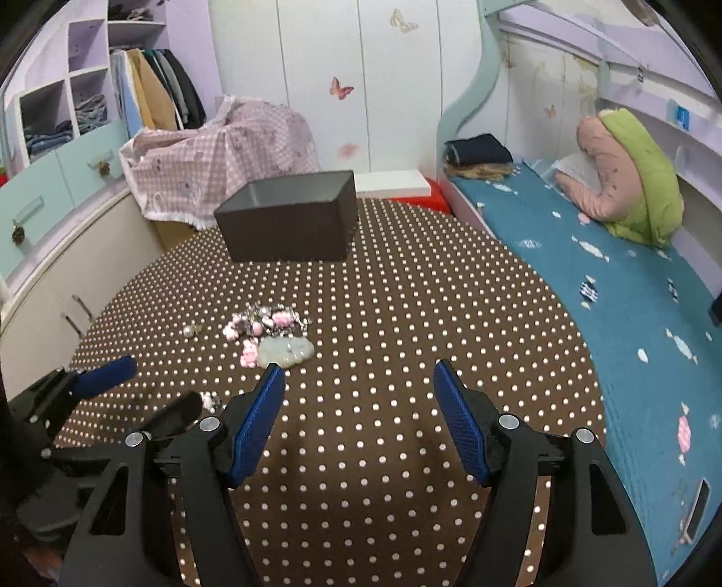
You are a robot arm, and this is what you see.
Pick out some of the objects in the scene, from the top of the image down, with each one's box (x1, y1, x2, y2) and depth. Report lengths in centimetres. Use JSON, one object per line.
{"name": "pink checkered cloth", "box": [120, 96, 320, 229], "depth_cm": 70.7}
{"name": "folded dark clothing", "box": [444, 133, 513, 167], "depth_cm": 110.5}
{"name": "dark brown box", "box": [214, 171, 358, 262], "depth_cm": 25.3}

